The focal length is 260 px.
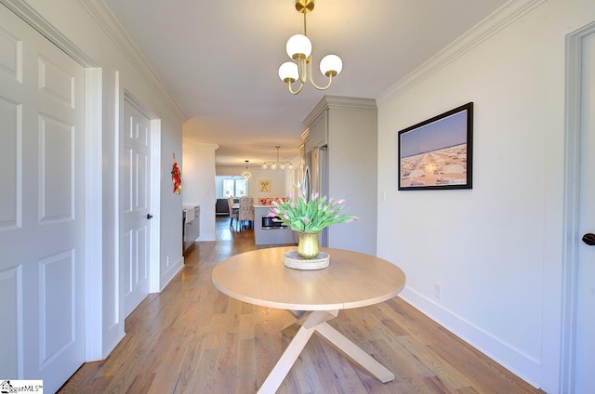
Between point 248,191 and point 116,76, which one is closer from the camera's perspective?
point 116,76

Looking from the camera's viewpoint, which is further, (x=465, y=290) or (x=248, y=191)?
(x=248, y=191)

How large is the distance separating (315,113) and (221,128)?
1.95m

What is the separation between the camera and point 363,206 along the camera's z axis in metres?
3.33

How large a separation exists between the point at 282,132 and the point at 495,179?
3.86 meters

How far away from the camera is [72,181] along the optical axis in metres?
1.57

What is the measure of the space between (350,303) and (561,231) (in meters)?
1.27

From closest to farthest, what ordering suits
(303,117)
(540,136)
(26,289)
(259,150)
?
(26,289) → (540,136) → (303,117) → (259,150)

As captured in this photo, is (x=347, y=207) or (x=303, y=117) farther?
(x=303, y=117)

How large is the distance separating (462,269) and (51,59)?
298cm

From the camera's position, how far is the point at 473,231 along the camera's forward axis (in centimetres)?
196

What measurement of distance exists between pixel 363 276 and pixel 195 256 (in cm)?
403

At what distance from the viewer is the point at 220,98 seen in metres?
3.26

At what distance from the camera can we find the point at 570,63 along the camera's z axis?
137 centimetres

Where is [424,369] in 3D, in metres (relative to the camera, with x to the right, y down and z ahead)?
(0.80, 1.08, 1.66)

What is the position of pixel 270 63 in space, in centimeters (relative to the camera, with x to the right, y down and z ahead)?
(-25, -120, 237)

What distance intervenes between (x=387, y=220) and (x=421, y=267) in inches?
28.0

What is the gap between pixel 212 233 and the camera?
618 cm

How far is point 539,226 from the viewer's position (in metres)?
1.52

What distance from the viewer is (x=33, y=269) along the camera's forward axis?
4.21ft

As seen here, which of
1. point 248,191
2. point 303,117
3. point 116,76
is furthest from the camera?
point 248,191

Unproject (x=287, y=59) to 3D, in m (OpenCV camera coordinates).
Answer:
(-0.08, -1.19, 2.28)

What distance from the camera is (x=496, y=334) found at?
1764mm
